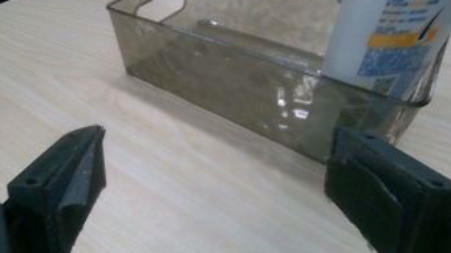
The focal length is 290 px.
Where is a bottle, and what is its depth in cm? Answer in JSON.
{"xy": [393, 21], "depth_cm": 13.9}
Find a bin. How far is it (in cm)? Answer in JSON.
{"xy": [239, 88], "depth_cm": 22.4}
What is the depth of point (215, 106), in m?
0.26
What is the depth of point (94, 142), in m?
0.09
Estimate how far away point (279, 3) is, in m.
0.33
